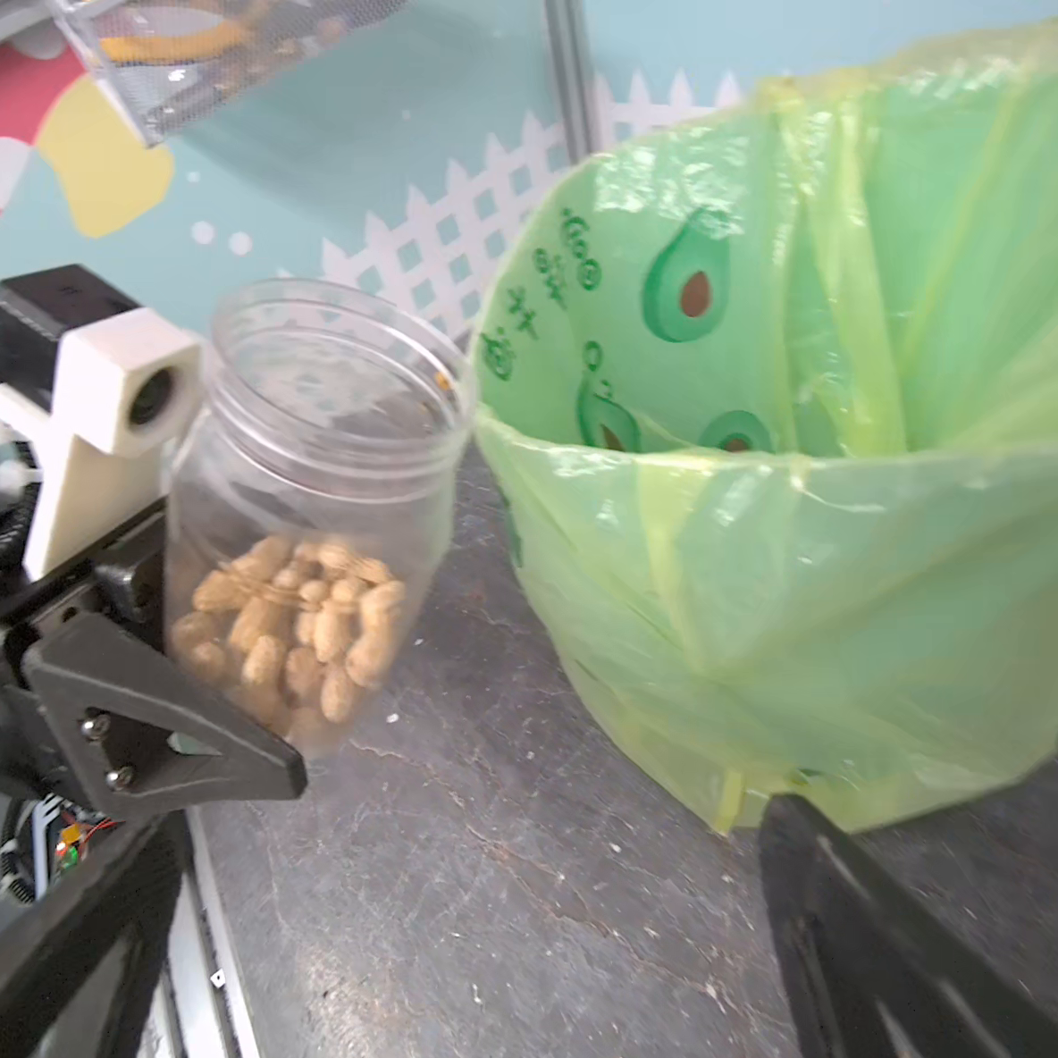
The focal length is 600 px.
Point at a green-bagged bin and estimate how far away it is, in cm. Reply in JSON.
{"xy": [900, 344], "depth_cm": 29.3}
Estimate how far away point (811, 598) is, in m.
0.158
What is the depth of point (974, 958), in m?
0.064
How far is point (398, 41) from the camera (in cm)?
63.0
